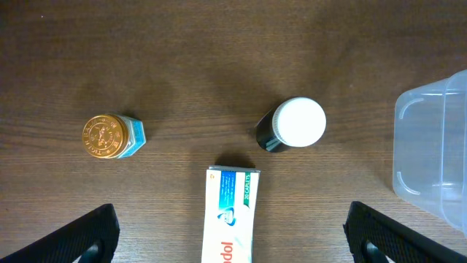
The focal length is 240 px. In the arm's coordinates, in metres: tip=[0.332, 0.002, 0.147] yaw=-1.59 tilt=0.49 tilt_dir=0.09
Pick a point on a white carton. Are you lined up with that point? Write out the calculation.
White carton: at (230, 185)
Spot straight below the gripper: (240, 172)
Error right in the image ≈ -0.009 m
Error up in the image ≈ -0.012 m
Image right, in the arm's axes = (cos(yaw), sin(yaw)) = (cos(-1.59), sin(-1.59)) = (-0.019, -1.000)
Image up, in the arm's axes = (-sin(yaw), cos(yaw)) = (1.000, -0.019)
Move = error right × image right + error up × image up = -0.009 × (-0.019, -1.000) + (-0.012) × (1.000, -0.019) = (-0.012, 0.009) m
New position = tip + move = (0.332, 0.002) + (-0.012, 0.009) = (0.320, 0.011) m
Length of the move = √((-0.012)² + 0.009²) = 0.015 m
Lined up (within 0.02 m)? 0.015 < 0.02, so yes
